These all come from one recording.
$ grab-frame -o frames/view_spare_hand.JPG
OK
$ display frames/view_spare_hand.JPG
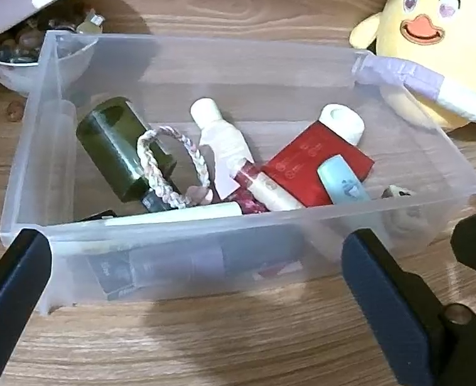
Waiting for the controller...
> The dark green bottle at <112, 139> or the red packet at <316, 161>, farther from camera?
The red packet.
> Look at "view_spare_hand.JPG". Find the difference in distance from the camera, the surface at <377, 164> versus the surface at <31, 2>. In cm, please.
8.3cm.
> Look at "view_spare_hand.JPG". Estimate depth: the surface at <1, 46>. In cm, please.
22.7cm.
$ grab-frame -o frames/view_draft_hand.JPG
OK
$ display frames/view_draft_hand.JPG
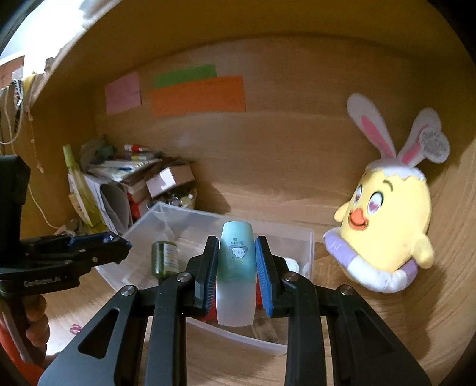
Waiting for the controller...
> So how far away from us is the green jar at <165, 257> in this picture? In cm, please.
23.5cm.
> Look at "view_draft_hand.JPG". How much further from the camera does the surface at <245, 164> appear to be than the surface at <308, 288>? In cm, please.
27.2cm.
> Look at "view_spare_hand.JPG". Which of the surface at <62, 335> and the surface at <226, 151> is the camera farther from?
The surface at <226, 151>.
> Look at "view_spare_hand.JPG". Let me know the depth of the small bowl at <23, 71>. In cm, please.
23.4cm.
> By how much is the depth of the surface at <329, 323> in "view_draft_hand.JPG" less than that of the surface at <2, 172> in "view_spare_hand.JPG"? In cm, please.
17.2cm.
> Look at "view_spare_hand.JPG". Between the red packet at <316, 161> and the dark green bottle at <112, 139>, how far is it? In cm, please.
13.7cm.
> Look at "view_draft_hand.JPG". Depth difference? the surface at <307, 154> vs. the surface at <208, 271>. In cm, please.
20.6cm.
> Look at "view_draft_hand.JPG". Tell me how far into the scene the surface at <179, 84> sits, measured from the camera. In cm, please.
29.0cm.
